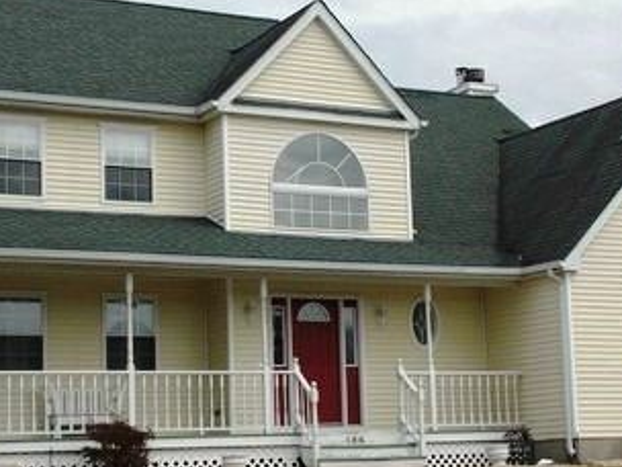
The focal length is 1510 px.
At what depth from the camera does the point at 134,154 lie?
83.5 ft

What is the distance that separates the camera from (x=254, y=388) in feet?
80.2

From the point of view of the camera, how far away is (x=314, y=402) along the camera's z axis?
22517 mm

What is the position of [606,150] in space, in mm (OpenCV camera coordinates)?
(5340, -1496, 27375)

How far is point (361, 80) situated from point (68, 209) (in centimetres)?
581

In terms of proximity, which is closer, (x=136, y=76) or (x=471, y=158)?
(x=136, y=76)

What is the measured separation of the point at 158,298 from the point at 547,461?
274 inches

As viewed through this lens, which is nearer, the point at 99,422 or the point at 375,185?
the point at 99,422

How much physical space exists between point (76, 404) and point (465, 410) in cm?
684

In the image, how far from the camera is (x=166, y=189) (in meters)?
25.5

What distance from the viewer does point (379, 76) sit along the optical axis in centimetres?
2677

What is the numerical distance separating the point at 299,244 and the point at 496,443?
183 inches

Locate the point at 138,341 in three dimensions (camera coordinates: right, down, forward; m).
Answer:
(-2.81, 1.74, 24.47)

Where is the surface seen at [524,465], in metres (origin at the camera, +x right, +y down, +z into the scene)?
(3.46, 3.76, 24.50)

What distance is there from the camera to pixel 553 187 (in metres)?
27.9

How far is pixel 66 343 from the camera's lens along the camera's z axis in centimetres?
2376

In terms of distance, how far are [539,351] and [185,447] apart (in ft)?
22.4

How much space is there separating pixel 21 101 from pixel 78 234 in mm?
2773

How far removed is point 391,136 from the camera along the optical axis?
88.4ft

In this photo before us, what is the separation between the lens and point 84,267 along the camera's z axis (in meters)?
22.1
